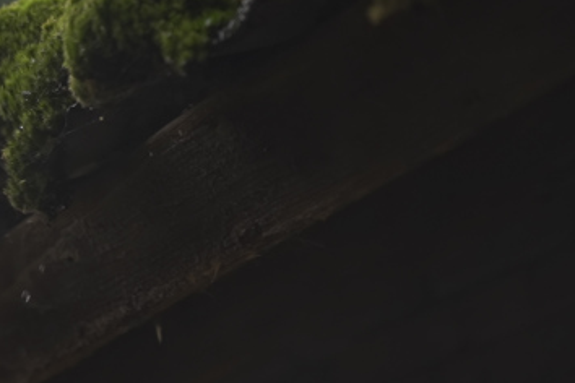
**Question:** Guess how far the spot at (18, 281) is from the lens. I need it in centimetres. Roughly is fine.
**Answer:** 120

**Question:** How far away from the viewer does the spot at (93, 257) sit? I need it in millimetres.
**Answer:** 1158

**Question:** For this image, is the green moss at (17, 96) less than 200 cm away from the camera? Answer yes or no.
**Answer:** Yes.

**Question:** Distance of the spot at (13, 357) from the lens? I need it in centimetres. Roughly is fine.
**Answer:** 124

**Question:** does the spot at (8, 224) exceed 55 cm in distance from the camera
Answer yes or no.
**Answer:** Yes.

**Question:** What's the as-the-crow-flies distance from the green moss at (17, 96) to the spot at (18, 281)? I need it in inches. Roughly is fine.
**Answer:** 7

